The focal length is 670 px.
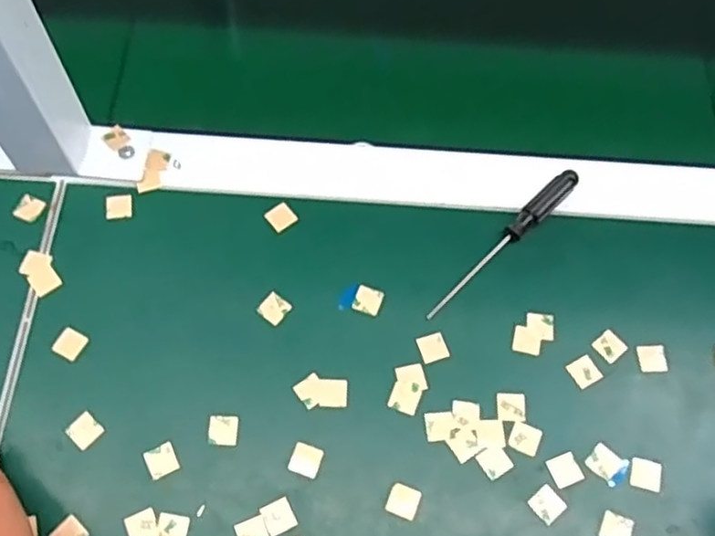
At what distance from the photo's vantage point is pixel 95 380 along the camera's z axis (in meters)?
0.370

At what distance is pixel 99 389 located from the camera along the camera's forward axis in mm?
367

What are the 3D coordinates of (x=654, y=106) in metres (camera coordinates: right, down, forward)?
(0.195, -0.106, 0.459)

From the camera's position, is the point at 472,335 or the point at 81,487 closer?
the point at 81,487

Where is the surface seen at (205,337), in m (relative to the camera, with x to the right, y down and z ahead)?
(-0.088, 0.040, 0.384)

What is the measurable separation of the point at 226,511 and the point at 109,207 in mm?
200

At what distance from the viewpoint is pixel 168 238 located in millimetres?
410

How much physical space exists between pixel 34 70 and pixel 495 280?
0.282 meters

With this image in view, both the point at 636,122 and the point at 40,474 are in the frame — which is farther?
the point at 636,122

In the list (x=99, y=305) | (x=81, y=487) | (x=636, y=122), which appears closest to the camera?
(x=81, y=487)

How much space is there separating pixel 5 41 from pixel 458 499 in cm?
32.5

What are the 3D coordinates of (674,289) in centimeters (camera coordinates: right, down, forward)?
(19.0, 1.4, 41.2)

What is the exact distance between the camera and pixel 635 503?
1.177 ft

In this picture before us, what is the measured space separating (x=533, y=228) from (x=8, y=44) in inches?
12.07

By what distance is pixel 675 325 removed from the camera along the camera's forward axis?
40.4 cm

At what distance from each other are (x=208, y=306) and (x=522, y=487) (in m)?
0.203

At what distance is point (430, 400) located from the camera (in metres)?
0.376

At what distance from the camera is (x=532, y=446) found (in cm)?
36.7

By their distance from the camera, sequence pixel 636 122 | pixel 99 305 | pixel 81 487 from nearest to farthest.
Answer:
pixel 81 487, pixel 99 305, pixel 636 122

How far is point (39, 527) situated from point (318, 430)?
15.3 cm

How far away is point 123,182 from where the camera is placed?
42.3 centimetres

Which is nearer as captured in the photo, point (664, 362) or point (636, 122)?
point (664, 362)

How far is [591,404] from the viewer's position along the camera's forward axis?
14.97 inches
